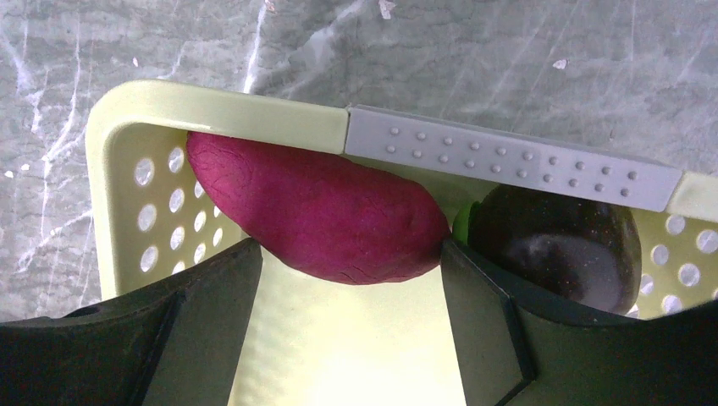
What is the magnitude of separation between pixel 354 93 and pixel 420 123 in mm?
88

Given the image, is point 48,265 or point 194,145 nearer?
point 194,145

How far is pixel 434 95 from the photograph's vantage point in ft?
0.530

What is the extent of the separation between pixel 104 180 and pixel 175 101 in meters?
0.032

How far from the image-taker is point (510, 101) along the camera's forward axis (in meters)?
0.160

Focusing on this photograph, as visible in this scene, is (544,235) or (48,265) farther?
(48,265)

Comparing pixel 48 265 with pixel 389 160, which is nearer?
pixel 389 160

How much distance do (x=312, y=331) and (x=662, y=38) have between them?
0.216 m

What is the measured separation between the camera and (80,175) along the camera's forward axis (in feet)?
0.614

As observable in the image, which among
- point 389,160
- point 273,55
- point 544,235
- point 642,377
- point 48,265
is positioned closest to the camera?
point 642,377

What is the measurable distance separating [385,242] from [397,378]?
0.419 ft

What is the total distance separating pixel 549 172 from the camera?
85mm

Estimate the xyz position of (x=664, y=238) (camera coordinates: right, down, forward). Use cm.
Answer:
(11.6, 1.5, 14.2)

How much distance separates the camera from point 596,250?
0.374ft

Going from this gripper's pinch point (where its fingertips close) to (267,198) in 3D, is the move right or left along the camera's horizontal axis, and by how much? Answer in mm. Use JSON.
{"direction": "left", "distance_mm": 27}

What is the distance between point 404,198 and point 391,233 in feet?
0.044

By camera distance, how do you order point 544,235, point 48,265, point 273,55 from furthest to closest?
point 48,265
point 273,55
point 544,235

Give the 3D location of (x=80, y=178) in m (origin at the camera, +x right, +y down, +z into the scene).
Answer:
(-0.147, -0.012, 0.188)

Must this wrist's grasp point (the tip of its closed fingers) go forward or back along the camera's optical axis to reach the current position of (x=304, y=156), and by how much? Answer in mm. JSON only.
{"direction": "back", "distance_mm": 28}

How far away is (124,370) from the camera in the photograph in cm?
6.5

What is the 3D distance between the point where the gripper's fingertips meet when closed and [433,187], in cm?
5.1

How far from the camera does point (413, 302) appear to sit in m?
0.198

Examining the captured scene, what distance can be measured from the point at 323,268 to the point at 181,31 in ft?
0.396

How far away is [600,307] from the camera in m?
0.118

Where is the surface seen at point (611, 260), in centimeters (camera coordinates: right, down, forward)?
(7.8, 1.9, 11.5)

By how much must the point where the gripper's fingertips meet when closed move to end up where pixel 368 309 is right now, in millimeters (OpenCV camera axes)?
(7, 40, 52)

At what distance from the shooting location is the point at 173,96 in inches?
3.45
